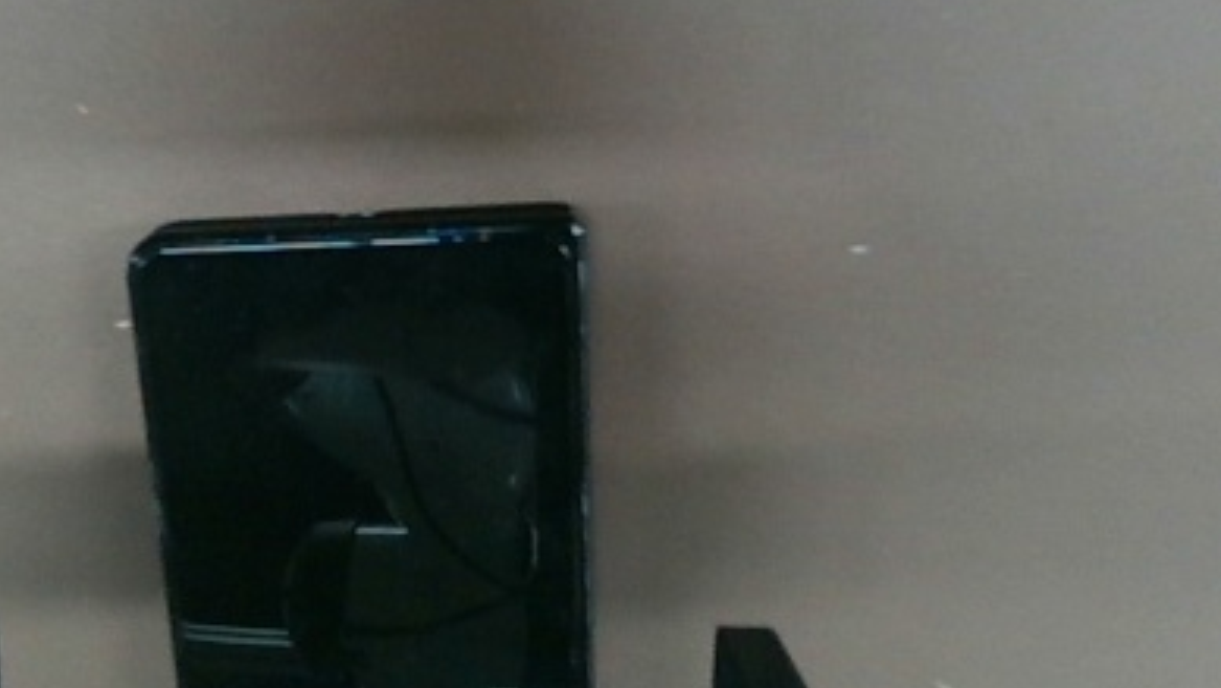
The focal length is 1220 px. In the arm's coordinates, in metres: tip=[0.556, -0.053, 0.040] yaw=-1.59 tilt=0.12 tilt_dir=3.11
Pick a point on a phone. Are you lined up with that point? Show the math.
Phone: at (362, 523)
Spot straight below the gripper: (378, 530)
Error right in the image ~ -0.002 m
Error up in the image ~ 0.001 m
Image right, in the arm's axes = (cos(yaw), sin(yaw)) = (cos(-1.59), sin(-1.59)) = (-0.019, -1.000)
Image up, in the arm's axes = (-sin(yaw), cos(yaw)) = (1.000, -0.019)
Move = error right * image right + error up * image up = -0.002 * (-0.019, -1.000) + 0.001 * (1.000, -0.019) = (0.001, 0.002) m
Goal = tip + move = (0.556, -0.053) + (0.001, 0.002) = (0.557, -0.051) m
Distance to move = sqrt(0.001**2 + 0.002**2) = 0.002 m
Lined up (within 0.02 m)? 0.002 < 0.02, so yes
